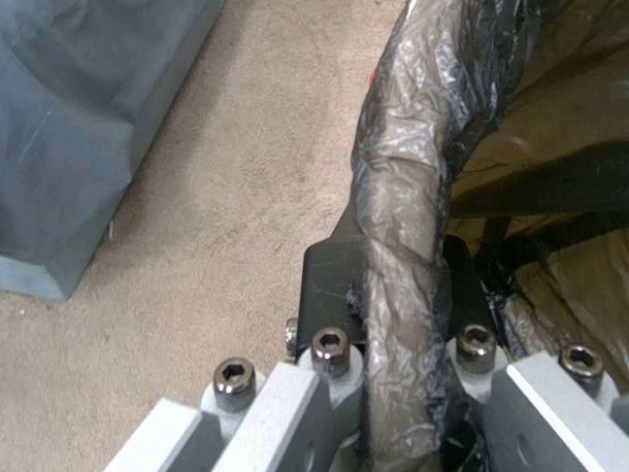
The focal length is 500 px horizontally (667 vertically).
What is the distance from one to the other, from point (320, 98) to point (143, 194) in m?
0.295

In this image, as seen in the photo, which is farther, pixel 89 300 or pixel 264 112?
pixel 264 112

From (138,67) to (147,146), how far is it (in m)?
0.118

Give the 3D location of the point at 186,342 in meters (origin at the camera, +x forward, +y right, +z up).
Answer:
(0.639, -0.157, -0.098)

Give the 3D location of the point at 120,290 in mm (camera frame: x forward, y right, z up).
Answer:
(688, -256, -53)

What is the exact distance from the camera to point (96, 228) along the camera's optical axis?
701 millimetres

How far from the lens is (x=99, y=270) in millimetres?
707

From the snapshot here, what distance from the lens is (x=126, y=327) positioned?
0.660m

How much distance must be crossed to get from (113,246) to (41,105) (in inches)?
9.47

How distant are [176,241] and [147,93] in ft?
0.514

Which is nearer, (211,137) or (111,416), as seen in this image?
(111,416)

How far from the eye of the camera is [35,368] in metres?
0.647

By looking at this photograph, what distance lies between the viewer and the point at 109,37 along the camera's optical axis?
1.983 ft

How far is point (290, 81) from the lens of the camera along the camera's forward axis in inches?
33.41

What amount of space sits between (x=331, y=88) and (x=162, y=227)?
31.3 centimetres

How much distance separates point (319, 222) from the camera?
27.46 inches

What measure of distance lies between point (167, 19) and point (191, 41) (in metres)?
0.107

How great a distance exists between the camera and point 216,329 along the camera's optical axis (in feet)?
2.103

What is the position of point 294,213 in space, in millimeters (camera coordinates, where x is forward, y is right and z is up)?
(710, -27, 24)

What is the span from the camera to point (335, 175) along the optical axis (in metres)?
0.734
